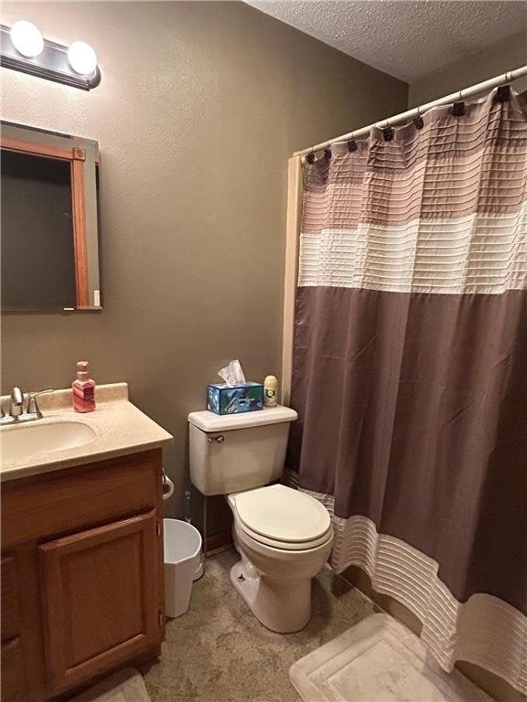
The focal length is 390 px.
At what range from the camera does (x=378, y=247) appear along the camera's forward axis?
1497 mm

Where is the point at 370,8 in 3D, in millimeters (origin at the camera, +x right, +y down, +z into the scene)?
(439, -1412, 1616)

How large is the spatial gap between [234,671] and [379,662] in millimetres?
509

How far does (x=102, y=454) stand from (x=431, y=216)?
1263 millimetres

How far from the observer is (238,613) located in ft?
5.12

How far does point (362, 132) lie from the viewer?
152 centimetres

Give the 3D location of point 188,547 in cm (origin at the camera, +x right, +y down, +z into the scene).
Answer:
(-31, 83, 164)

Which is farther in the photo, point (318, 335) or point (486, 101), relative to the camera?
point (318, 335)

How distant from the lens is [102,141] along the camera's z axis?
1.40 meters

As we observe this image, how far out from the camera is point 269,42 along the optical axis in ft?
5.62

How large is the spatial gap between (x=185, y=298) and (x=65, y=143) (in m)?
0.68

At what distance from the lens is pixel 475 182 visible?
1.20 m

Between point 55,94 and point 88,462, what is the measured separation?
1196 millimetres

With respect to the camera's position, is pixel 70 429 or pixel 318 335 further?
pixel 318 335

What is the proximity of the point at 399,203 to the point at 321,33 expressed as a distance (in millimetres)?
998

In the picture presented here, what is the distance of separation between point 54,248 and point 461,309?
138 cm

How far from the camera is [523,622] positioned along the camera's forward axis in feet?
3.72

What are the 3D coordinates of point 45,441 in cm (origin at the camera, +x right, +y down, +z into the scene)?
(-72, 30, 129)

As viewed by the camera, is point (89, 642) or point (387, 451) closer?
point (89, 642)

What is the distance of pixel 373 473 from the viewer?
5.18 feet

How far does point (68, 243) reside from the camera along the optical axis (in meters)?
1.38
